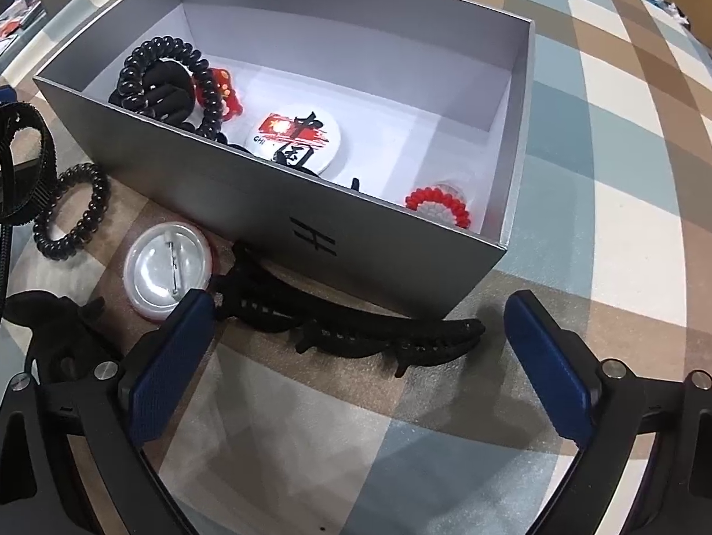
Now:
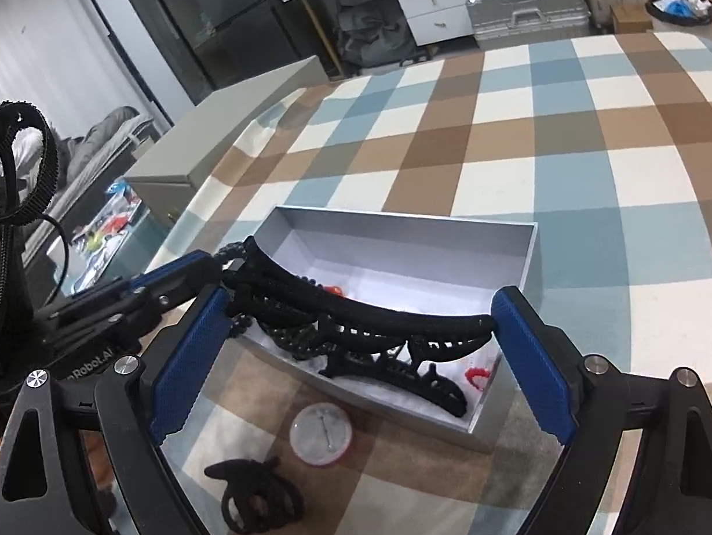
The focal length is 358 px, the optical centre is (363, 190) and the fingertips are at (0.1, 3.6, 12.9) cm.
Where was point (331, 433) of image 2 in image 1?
[180, 270]
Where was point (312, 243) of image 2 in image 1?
[200, 26]
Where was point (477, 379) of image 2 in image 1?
[428, 206]
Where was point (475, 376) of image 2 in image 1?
[425, 201]
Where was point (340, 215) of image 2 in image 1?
out of view
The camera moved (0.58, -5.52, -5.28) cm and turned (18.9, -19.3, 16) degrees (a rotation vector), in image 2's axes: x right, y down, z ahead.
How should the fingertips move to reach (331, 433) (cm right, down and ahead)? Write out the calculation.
Match in image 1: (180, 270)
Lens distortion: too large to triangulate
Depth ≈ 16.8 cm
Right of the camera ≈ -1.8 cm
Down from the camera ≈ 13.7 cm
From the fingertips = (right, down, depth) - fingertips = (-1.8, 13.7, 16.8) - (0.1, 3.6, 12.9) = (-1.9, 10.1, 3.9) cm
Is that point where the fingertips would close? no
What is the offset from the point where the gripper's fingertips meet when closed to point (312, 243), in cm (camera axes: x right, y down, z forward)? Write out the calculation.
Match in image 1: (200, 26)
Lens distortion: too large to triangulate
Depth ≈ 26.5 cm
Right of the camera = (x - centre x) * depth / focal length = (312 - 363) * 26.5 / 358 = -3.8 cm
Down from the camera = (y - centre y) * depth / focal length = (243 - 190) * 26.5 / 358 = 3.9 cm
From the fingertips = (right, down, depth) - fingertips = (-3.8, 3.9, 26.5) - (0.1, 3.6, 12.9) = (-3.9, 0.3, 13.6) cm
Is that point where the fingertips would close? no
